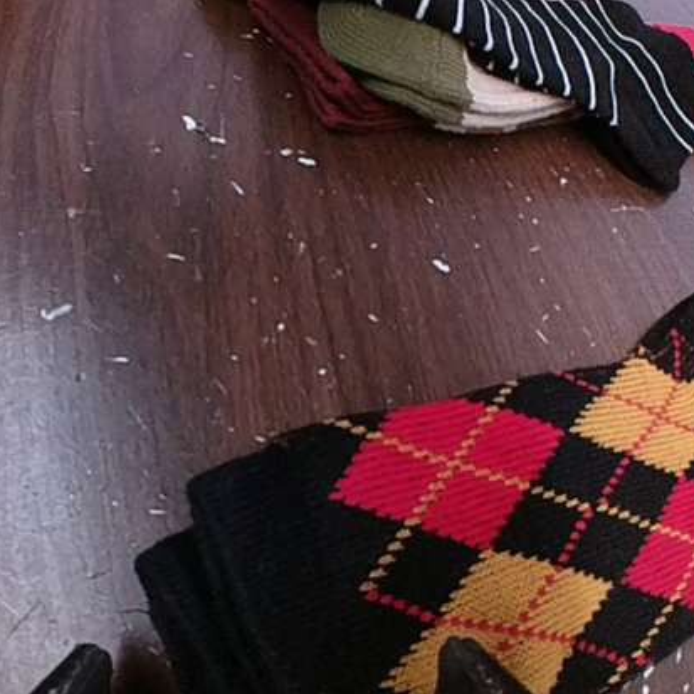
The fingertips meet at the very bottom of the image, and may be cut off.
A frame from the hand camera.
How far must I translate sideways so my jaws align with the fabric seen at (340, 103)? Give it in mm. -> 20 millimetres right.
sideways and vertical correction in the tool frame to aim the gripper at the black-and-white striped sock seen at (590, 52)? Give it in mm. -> 119 millimetres right / 129 millimetres up.
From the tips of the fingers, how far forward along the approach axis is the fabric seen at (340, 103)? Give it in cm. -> 11.2 centimetres.
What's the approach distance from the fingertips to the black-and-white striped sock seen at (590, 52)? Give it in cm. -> 13.7 centimetres.
